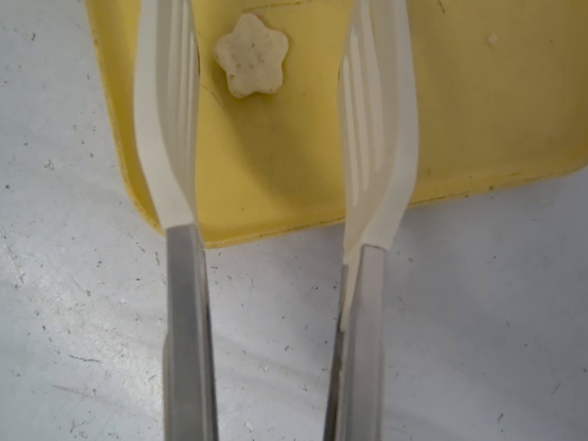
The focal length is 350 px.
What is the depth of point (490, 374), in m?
0.175
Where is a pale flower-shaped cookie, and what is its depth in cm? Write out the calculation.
Position in the image: (251, 55)
Opposite edges: (230, 93), (272, 28)
Size in pixels = sqrt((272 - 230)^2 + (93 - 28)^2) = 77 px
True size: about 3.1 cm
Distance from the camera = focal length * true size / size in pixels = 350 * 3.1 / 77 = 14.1 cm
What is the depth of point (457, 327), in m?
0.172
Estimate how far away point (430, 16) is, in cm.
15.5
